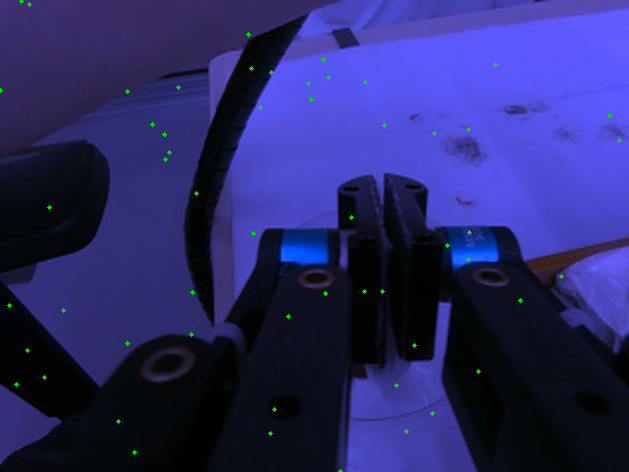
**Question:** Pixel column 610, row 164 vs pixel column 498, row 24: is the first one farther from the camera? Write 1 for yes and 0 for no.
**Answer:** 0

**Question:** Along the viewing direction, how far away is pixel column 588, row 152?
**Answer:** About 28.3 cm

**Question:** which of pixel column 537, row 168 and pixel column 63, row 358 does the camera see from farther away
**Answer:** Pixel column 63, row 358

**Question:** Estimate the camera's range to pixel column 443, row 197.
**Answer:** About 26.9 cm

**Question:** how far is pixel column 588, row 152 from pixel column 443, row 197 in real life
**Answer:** About 11.4 cm

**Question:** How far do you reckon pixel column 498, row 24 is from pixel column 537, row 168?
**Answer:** About 23.0 cm

